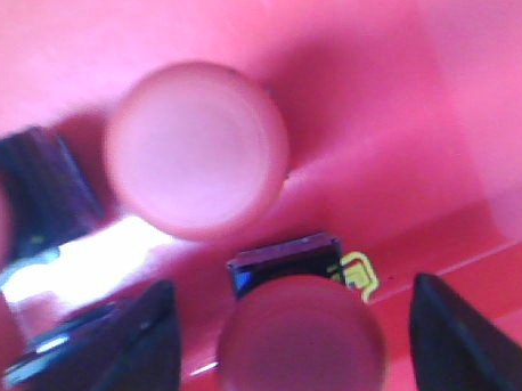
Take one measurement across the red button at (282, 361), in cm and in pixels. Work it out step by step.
Real span ≈ 3.7 cm
Endpoints: (219, 361), (384, 361)
Span in the image = 384 − 219 = 165 px
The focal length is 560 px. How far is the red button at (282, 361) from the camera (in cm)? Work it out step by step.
Depth = focal length × real span ÷ span in the image = 560 × 3.7 ÷ 165 = 12.6 cm
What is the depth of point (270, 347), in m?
0.123
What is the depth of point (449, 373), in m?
0.092
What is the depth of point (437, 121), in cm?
19.9
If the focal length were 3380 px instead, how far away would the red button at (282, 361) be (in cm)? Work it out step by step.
Depth = focal length × real span ÷ span in the image = 3380 × 3.7 ÷ 165 = 75.8 cm
